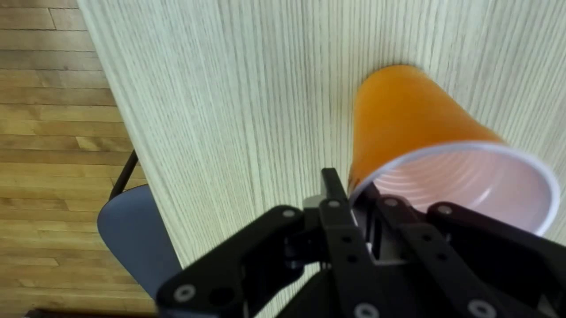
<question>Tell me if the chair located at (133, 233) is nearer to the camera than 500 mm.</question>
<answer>no</answer>
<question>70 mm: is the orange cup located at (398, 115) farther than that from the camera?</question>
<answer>yes</answer>
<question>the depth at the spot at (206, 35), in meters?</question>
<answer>0.225 m</answer>
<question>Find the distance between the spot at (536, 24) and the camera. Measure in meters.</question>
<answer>0.211 m</answer>
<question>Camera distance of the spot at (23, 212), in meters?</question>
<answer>1.366 m</answer>
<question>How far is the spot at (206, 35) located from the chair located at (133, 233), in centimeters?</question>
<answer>59.9 cm</answer>
